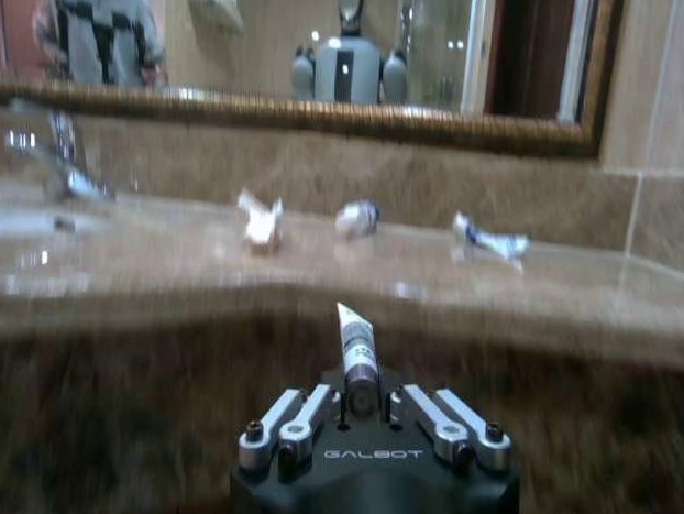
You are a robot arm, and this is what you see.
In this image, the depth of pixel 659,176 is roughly 63.5 cm.
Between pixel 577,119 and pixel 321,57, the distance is 112.3 cm.
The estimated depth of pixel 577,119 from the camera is 67.7 cm.
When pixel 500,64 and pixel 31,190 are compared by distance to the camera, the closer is pixel 31,190.
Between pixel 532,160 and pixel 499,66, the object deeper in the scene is pixel 499,66.
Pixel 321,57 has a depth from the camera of 155.8 cm.
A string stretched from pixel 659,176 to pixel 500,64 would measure 125.2 cm.
